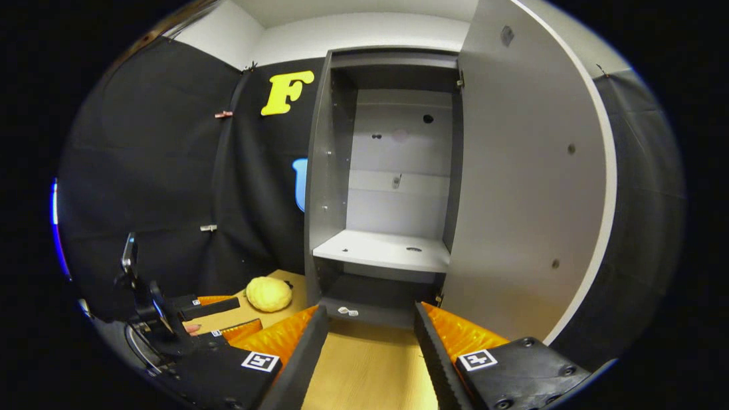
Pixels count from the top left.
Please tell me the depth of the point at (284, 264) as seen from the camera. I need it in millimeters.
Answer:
968 millimeters
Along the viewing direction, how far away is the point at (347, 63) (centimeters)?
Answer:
47.2 centimeters
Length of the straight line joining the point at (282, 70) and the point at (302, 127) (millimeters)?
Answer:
518 millimeters
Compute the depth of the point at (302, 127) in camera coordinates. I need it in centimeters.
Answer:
91.6 centimeters
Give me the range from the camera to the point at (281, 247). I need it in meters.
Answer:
0.958 meters
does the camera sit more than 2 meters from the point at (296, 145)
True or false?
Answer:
False
